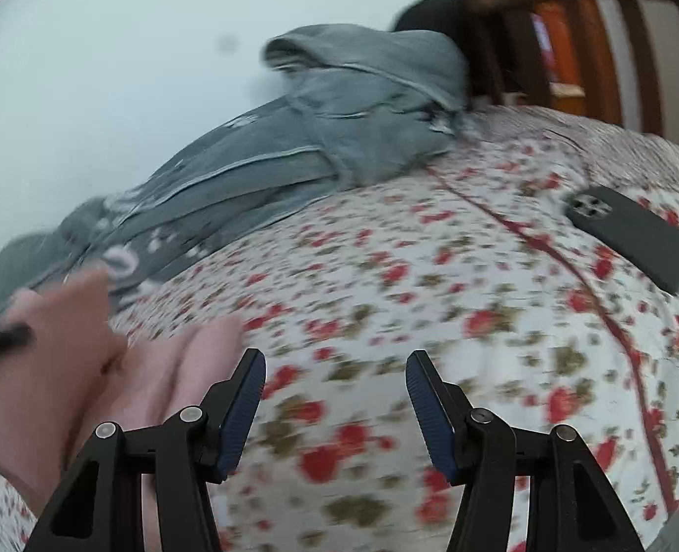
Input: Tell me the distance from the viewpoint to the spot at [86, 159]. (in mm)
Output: 628 mm
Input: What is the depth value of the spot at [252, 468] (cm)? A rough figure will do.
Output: 14 cm
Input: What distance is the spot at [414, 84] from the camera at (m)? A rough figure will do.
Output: 0.43 m
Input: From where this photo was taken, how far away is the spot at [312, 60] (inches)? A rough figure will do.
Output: 19 in
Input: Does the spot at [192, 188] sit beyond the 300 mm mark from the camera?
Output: Yep
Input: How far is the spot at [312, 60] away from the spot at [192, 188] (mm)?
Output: 337 mm
